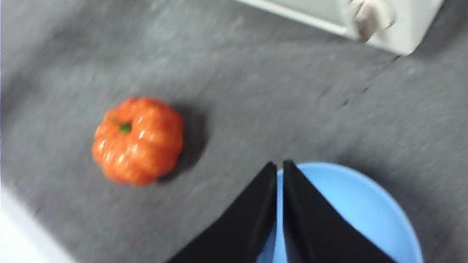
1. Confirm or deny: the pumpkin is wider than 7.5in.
no
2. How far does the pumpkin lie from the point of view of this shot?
13.4in
